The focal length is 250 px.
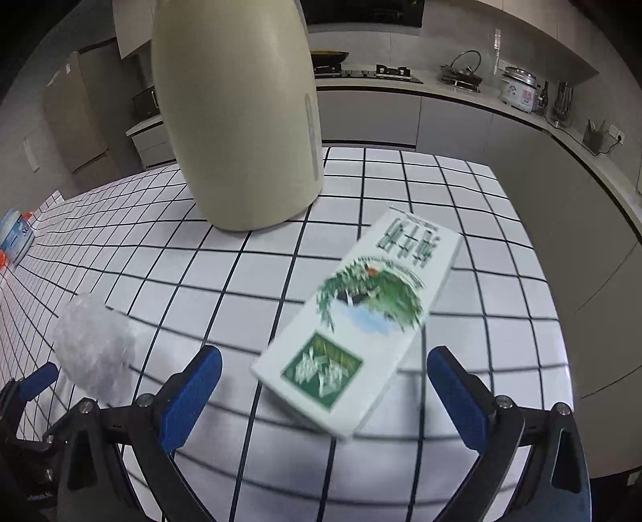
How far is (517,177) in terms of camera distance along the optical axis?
1.144m

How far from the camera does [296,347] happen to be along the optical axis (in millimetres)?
100

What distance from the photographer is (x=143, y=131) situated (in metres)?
1.241

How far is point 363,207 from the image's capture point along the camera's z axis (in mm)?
209

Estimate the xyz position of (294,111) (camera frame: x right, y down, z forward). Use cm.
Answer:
(-2.0, -11.2, 13.9)

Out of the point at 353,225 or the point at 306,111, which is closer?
the point at 306,111

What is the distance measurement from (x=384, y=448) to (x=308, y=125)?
21.1 centimetres

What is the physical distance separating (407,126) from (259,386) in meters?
1.424

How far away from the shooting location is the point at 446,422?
0.103m

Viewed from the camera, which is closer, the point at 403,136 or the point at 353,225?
the point at 353,225

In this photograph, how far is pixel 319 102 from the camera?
3.553 ft

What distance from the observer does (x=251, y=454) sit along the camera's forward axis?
0.332ft

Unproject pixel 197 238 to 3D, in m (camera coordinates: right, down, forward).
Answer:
(-0.116, -0.035, 0.204)

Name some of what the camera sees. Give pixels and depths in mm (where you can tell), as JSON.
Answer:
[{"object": "tall cream jug", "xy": [240, 120], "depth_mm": 126}, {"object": "rice cooker", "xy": [519, 86]}]

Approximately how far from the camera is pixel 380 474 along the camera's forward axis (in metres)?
0.091

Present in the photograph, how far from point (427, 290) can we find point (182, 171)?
200mm

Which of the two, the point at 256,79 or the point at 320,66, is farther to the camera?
the point at 320,66
